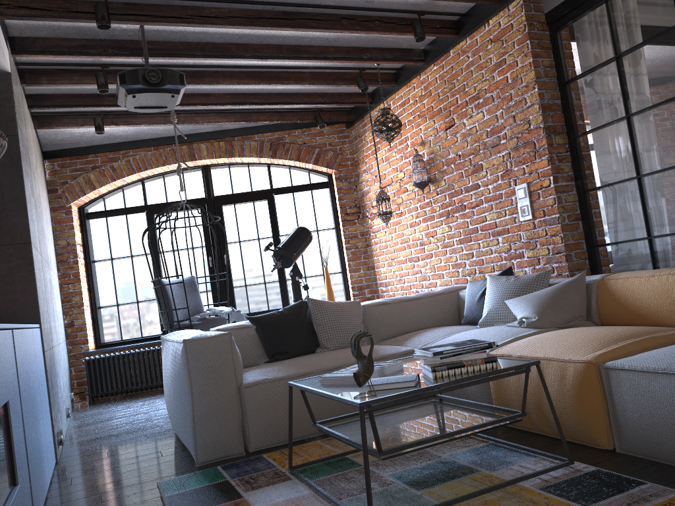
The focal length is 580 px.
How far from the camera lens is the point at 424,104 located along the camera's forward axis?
5204mm

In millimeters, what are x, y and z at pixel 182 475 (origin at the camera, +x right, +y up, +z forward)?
(-744, -1053, 2815)

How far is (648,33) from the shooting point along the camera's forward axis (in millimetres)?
3372

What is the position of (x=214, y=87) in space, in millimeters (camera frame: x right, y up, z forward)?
(-1097, 1514, 5218)

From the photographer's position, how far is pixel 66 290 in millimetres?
6284

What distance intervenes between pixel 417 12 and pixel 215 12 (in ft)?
4.86

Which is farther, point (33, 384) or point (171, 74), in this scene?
point (171, 74)

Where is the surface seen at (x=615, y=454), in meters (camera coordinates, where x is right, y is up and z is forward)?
(1.07, -0.76, 2.25)

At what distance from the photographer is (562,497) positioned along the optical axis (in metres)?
1.90

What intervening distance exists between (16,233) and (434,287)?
342 centimetres

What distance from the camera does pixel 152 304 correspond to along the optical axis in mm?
42418

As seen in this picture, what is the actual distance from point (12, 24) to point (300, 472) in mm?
3243

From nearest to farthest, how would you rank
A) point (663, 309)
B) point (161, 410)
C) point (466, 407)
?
1. point (466, 407)
2. point (663, 309)
3. point (161, 410)

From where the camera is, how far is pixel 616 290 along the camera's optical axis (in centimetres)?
310

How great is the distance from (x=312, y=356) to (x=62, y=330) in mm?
3443

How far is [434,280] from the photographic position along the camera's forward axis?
539cm

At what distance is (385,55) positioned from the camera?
193 inches

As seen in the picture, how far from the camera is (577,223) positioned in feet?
12.9

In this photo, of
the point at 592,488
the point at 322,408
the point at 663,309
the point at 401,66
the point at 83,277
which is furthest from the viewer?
the point at 83,277

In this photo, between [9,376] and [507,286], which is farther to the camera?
[507,286]

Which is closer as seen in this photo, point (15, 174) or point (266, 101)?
point (15, 174)

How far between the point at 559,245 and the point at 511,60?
135cm

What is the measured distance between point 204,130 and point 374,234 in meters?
2.20
